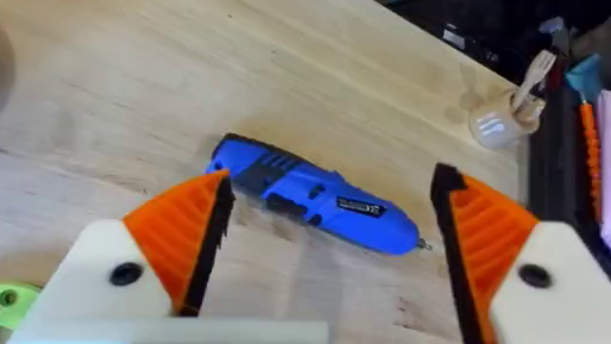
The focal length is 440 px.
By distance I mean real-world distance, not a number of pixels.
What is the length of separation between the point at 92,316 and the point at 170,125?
0.280m

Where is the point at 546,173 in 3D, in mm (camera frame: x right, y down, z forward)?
(298, 1, 529)

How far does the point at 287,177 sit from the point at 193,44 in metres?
0.155

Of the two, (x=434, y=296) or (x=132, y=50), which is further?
(x=434, y=296)

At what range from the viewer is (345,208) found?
36.8 cm

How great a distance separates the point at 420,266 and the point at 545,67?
0.267 m

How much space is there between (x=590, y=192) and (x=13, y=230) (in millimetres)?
561

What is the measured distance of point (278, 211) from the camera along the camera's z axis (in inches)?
14.96

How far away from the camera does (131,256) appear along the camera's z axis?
0.406ft

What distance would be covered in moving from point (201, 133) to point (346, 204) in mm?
138

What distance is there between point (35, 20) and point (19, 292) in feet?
0.679

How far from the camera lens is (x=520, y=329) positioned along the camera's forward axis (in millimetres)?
99

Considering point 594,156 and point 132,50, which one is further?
point 594,156

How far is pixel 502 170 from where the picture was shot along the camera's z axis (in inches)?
21.16

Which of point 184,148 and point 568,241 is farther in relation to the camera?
point 184,148

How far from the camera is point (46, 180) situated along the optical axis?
1.036 ft

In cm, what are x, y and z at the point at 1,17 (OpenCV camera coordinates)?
(-23.0, -11.7, 33.3)

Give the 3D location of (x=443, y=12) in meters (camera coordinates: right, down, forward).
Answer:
(0.607, -0.699, 1.861)

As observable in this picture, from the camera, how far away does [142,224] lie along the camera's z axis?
0.141 meters

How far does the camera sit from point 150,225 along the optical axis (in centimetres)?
14.1

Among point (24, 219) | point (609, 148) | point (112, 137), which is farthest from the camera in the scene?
point (609, 148)

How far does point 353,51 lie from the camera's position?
19.09 inches

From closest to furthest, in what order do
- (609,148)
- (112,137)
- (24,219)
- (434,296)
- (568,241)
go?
(568,241), (24,219), (112,137), (434,296), (609,148)
